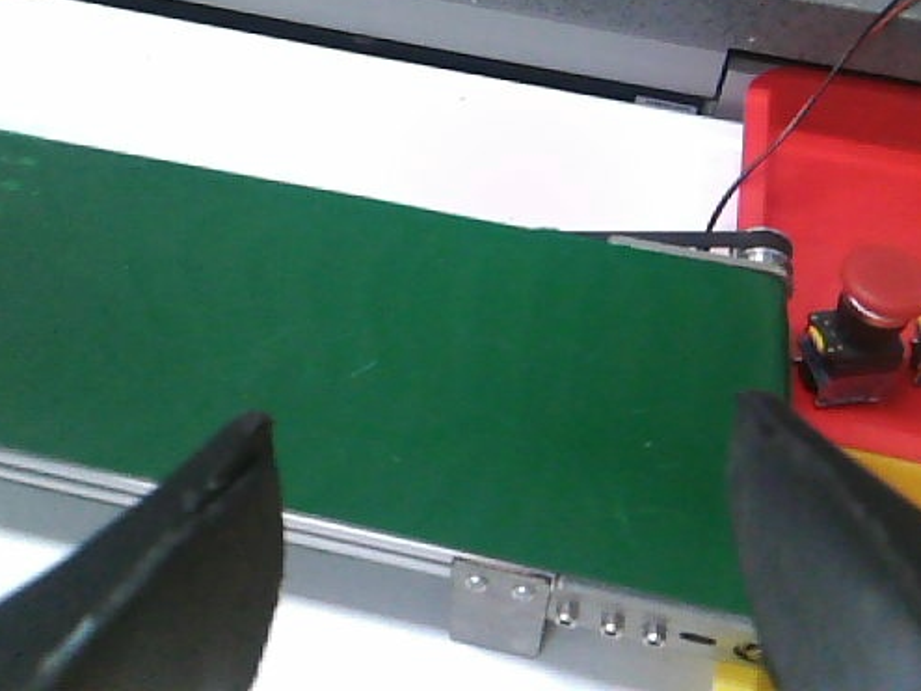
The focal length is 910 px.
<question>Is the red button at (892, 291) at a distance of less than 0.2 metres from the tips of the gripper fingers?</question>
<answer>no</answer>
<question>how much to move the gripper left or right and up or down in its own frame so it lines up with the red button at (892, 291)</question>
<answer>0.158 metres right / 0.088 metres down</answer>
